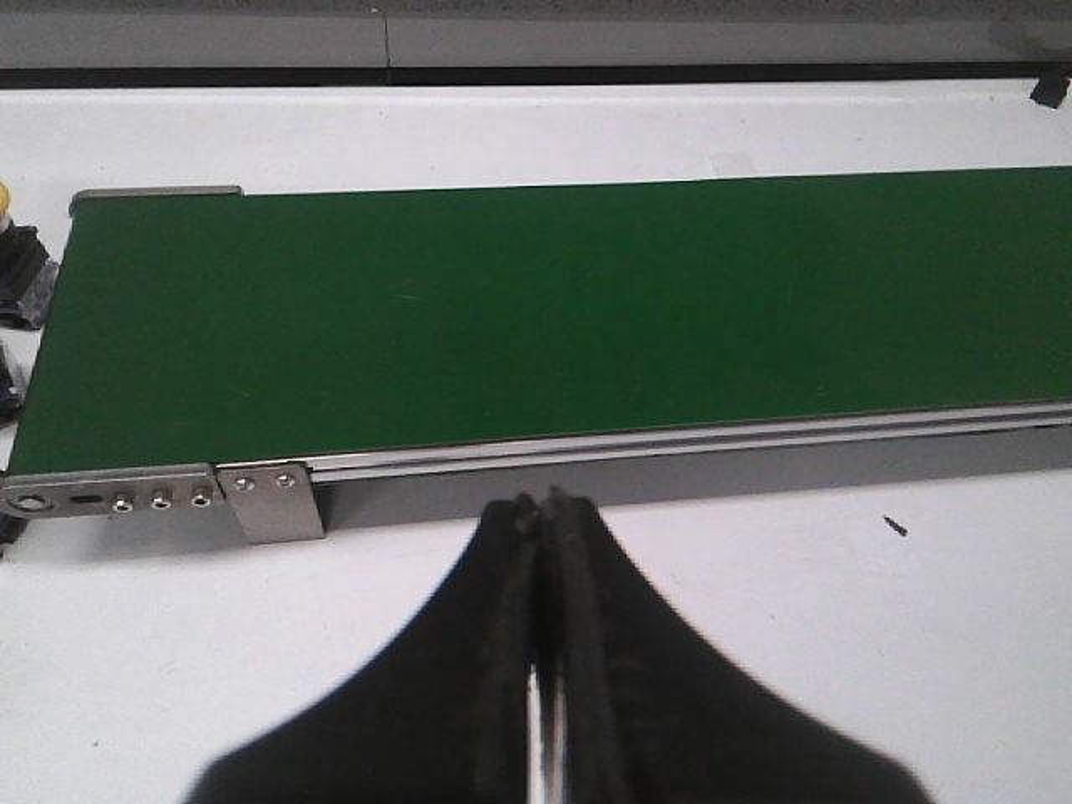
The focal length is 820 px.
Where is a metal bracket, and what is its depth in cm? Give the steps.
Location: (270, 494)
Opposite edges: (232, 506), (314, 498)
Apparent size = sqrt((314 - 232)**2 + (506 - 498)**2) = 82 px
Actual size ~ 3.2 cm
Depth = focal length * actual size / apparent size = 820 * 3.2 / 82 = 32.0 cm
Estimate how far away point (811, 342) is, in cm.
37.6
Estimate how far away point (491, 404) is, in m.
0.345
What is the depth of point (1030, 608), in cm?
38.3
